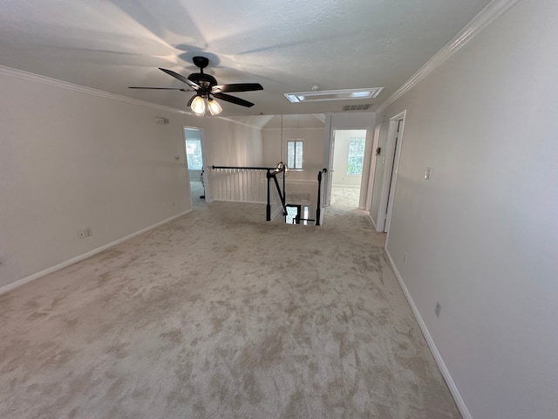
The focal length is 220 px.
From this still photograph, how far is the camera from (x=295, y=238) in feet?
12.8

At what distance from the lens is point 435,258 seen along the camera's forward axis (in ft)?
5.99

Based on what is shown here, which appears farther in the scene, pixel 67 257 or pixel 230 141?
pixel 230 141

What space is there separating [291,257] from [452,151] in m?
2.25

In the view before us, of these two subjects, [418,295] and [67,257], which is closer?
[418,295]

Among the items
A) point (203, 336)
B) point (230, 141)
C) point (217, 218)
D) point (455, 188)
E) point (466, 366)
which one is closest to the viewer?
point (466, 366)

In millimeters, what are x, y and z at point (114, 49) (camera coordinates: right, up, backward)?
(-1381, 1344, -1870)

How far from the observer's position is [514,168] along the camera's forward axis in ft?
3.50

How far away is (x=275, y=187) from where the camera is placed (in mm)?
6055

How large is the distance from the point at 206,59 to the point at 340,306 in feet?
8.87

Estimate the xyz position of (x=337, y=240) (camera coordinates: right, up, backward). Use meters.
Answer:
(1.01, -0.53, -3.81)

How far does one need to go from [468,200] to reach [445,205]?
0.99 ft

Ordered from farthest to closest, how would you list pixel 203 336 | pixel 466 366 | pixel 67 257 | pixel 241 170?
pixel 241 170 > pixel 67 257 > pixel 203 336 > pixel 466 366

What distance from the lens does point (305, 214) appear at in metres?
7.95

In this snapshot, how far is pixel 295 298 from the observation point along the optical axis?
236cm

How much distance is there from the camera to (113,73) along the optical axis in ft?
8.08

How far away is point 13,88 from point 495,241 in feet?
14.3

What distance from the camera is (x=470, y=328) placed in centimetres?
133

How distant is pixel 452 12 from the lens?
4.45 feet

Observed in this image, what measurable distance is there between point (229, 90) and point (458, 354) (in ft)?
9.07

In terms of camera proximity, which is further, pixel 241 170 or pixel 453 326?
pixel 241 170

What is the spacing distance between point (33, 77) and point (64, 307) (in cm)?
252

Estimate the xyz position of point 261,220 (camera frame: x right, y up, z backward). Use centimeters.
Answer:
(-39, -24, -489)
